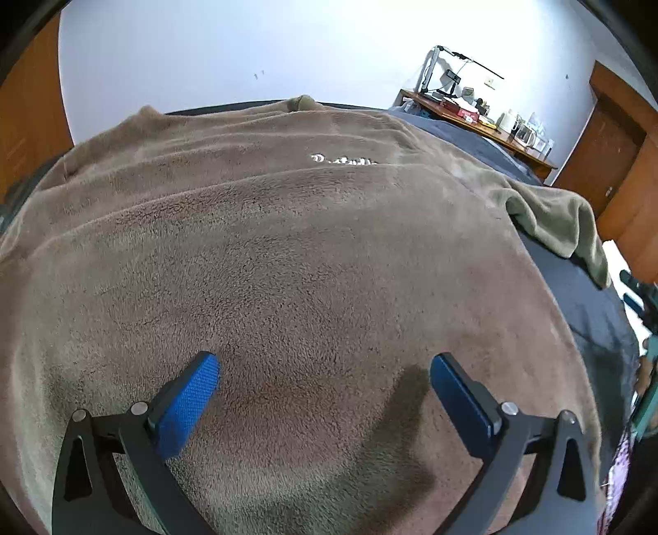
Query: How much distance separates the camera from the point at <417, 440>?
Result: approx. 9.2 cm
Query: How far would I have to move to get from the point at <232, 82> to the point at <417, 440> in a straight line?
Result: approx. 153.9 cm
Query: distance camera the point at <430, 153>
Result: approx. 26.9 cm
